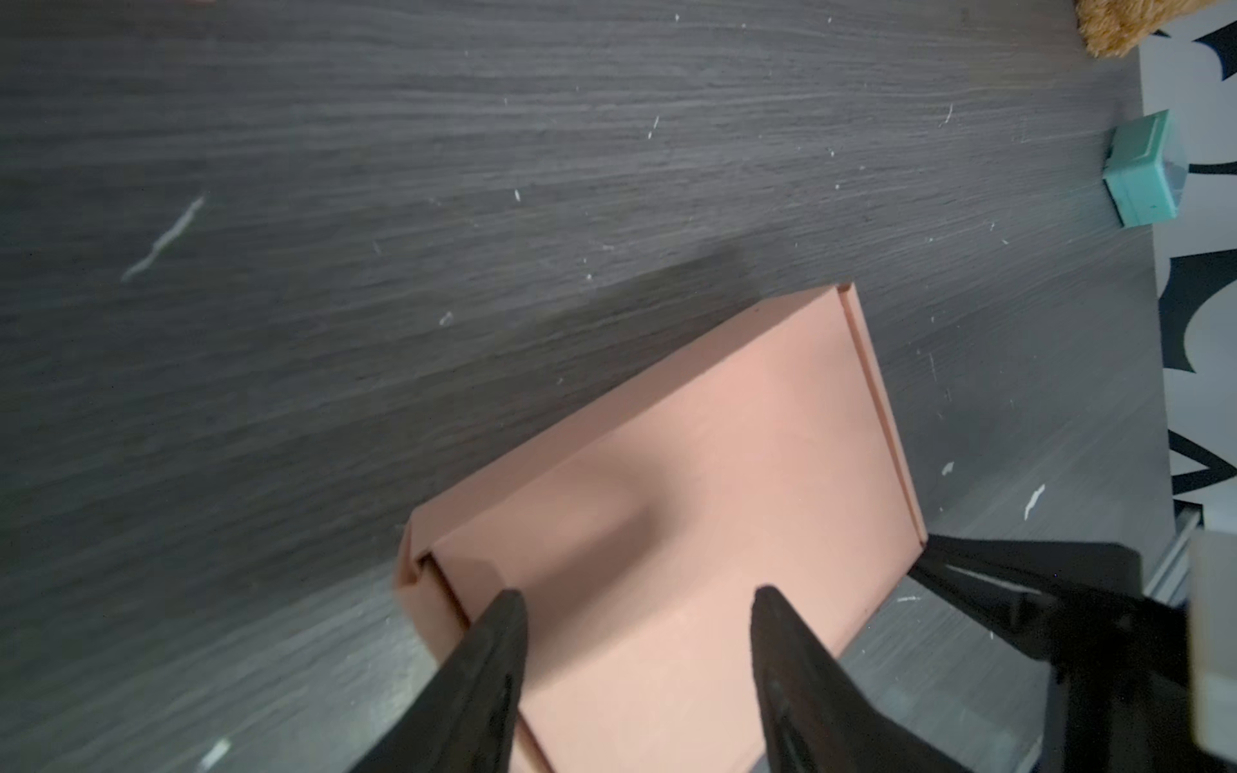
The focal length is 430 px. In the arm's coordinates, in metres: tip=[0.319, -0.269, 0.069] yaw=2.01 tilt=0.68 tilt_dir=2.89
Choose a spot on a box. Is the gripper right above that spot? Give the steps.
Box: at (728, 478)
Spot straight below the gripper: (602, 591)
Error right in the image ~ 0.038 m
Error up in the image ~ 0.023 m
Image right, in the arm's axes = (cos(yaw), sin(yaw)) = (cos(2.01), sin(2.01)) = (-0.425, 0.905)
Image up, in the arm's axes = (-sin(yaw), cos(yaw)) = (-0.905, -0.425)
Move = error right * image right + error up * image up = 0.038 * (-0.425, 0.905) + 0.023 * (-0.905, -0.425) = (-0.037, 0.025) m
Target = tip + move = (0.319, -0.269) + (-0.037, 0.025) = (0.282, -0.244) m
Length of the move = sqrt((-0.037)**2 + 0.025**2) = 0.045 m
Lined up (within 0.02 m)? 0.045 >= 0.02, so no
